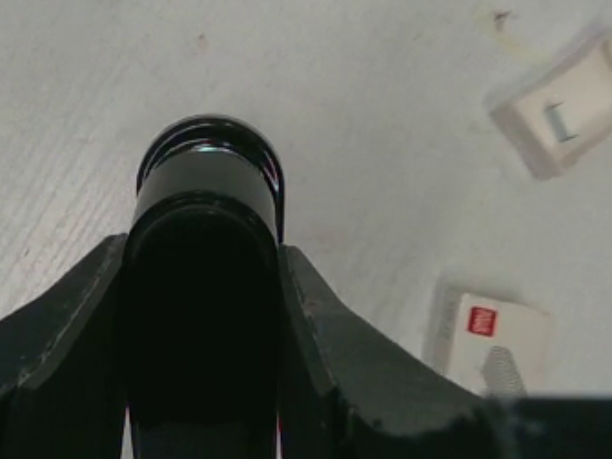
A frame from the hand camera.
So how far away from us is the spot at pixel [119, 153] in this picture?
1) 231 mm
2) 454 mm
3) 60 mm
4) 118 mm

1)

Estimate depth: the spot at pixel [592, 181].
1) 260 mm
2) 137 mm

1)

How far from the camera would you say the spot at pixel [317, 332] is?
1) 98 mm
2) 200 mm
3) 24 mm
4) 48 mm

1)

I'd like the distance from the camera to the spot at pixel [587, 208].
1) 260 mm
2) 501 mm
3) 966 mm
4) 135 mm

1)

